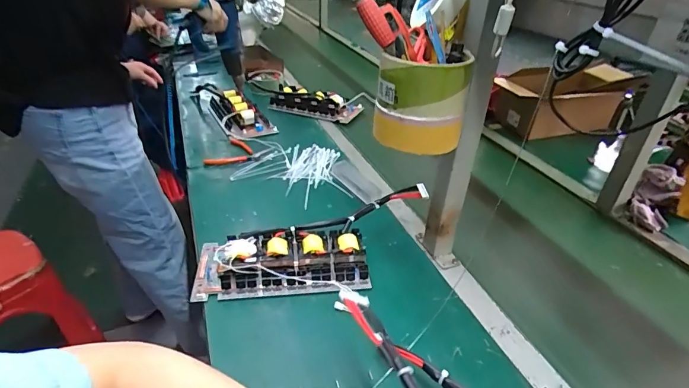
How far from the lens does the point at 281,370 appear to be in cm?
55.8

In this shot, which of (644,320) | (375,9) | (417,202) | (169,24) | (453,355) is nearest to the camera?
(375,9)

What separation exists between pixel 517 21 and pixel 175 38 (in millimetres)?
1396

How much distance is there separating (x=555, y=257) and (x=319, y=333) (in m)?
0.47

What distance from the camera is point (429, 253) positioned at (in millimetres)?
737

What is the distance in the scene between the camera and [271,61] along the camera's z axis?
140.8 cm

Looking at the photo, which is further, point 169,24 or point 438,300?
point 169,24

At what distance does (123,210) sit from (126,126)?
0.21 metres

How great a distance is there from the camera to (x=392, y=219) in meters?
0.79

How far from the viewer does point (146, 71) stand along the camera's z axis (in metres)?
1.11

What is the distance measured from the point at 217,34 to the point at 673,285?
1091 millimetres

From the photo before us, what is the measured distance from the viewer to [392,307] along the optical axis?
624 millimetres

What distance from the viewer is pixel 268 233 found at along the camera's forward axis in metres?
0.69

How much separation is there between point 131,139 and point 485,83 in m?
0.82

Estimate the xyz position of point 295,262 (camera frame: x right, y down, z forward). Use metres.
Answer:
(-0.085, 0.119, 0.699)

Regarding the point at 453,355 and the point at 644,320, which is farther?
the point at 644,320

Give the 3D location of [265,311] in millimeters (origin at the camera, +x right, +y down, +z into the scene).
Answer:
(-123, 184, 631)

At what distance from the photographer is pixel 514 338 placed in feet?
1.97

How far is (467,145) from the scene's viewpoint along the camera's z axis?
0.60m

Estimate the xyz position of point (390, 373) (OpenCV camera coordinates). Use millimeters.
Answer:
(61, 239, 537)

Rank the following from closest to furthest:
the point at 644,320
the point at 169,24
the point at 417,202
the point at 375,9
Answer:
the point at 375,9 < the point at 644,320 < the point at 417,202 < the point at 169,24

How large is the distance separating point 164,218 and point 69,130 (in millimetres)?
290

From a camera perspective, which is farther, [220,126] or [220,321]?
[220,126]
